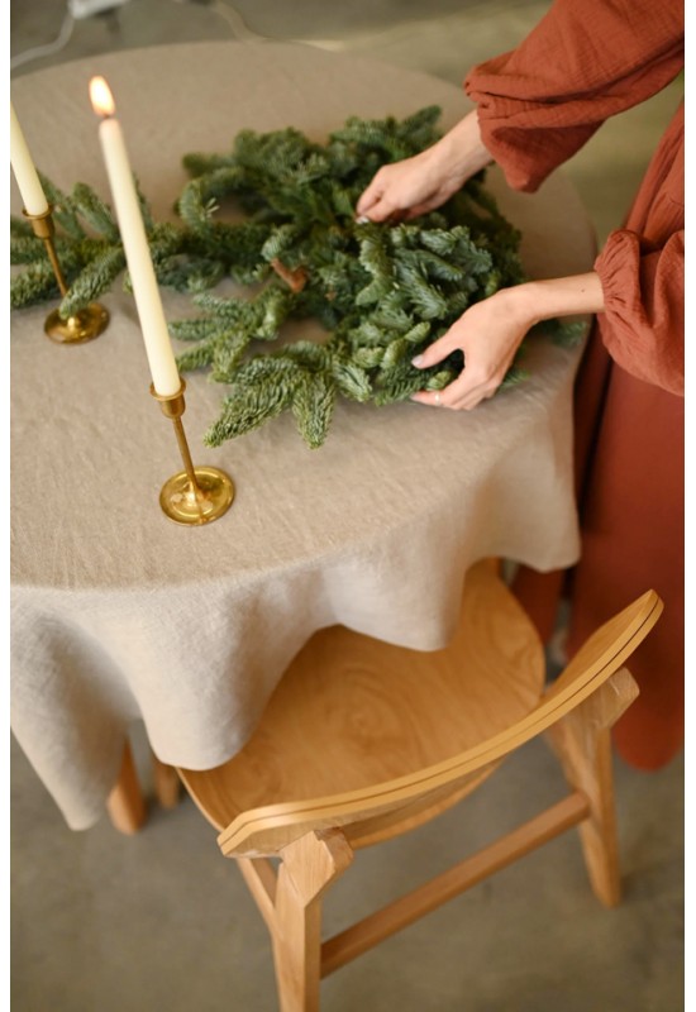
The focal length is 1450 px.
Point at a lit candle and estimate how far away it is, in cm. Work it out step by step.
Position in the image: (136, 244)
Opposite edges: (98, 77), (168, 394)
Span in pixels = sqrt((168 - 98)**2 + (394 - 77)**2) = 325 px
Actual span ~ 26.9 cm
Depth = focal length * actual span / span in pixels = 1450 * 26.9 / 325 = 120.0 cm
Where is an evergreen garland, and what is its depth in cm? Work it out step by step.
Position in the image: (299, 270)
Opposite edges: (10, 254), (576, 330)
Span in pixels = sqrt((576 - 10)**2 + (330 - 254)**2) = 571 px
Actual span ~ 63.0 cm
Depth = focal length * actual span / span in pixels = 1450 * 63.0 / 571 = 160.0 cm
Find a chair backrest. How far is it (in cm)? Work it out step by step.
Position in the image: (453, 769)
Opposite edges: (225, 853), (662, 606)
Span in pixels = sqrt((662 - 225)**2 + (853 - 606)**2) = 502 px
Actual span ~ 45.0 cm
Depth = focal length * actual span / span in pixels = 1450 * 45.0 / 502 = 130.0 cm
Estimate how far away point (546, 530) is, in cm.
169.3
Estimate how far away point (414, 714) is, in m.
1.665
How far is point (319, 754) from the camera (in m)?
1.630
